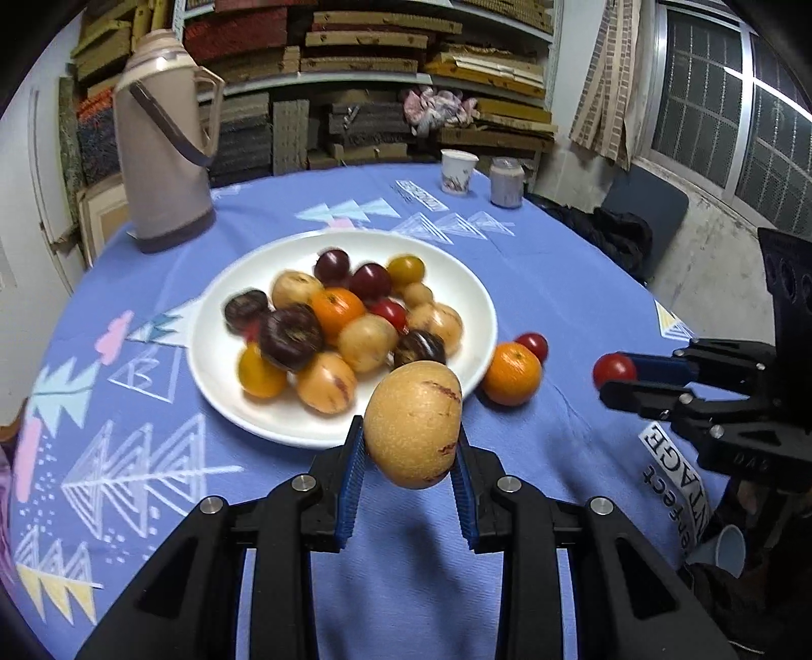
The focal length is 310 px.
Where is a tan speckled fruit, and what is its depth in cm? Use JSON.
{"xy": [414, 424], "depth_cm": 9.1}
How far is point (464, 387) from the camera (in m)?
0.194
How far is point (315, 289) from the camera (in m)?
0.247
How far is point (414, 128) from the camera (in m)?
1.189
